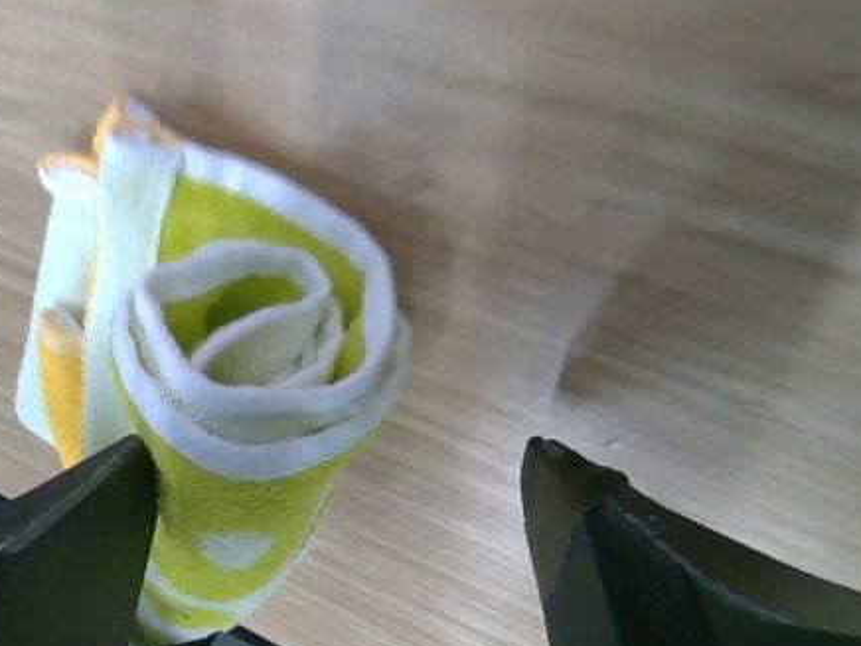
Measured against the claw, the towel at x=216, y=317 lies left.
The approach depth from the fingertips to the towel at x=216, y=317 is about 1.5 cm.
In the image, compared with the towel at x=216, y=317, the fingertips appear lower.
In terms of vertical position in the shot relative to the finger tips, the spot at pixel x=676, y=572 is further down.
